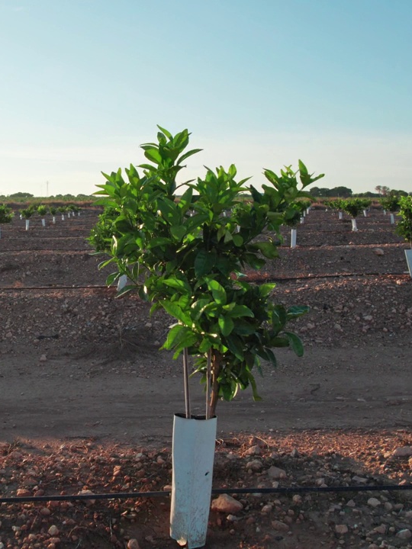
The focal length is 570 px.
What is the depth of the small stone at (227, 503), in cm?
433.2
